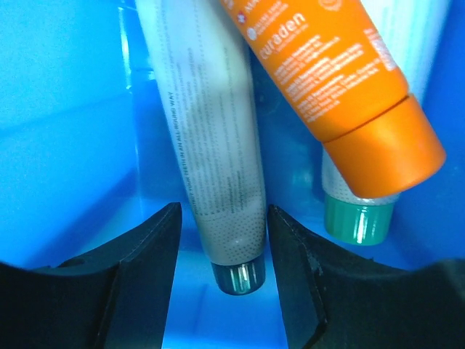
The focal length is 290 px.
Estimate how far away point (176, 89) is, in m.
0.108
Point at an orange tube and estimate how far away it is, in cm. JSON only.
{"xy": [322, 50], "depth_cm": 7.6}
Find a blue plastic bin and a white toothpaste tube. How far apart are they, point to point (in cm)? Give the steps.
Blue plastic bin: at (89, 167), depth ≈ 11.6 cm
White toothpaste tube: at (197, 49), depth ≈ 10.1 cm
Gap across the image ≈ 6.2 cm
Depth gap = 11.6 - 10.1 = 1.5 cm
Total distance = sqrt(gap across the image^2 + depth gap^2) = sqrt(6.2^2 + 1.5^2) = 6.4 cm
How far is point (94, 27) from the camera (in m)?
0.109
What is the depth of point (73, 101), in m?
0.102
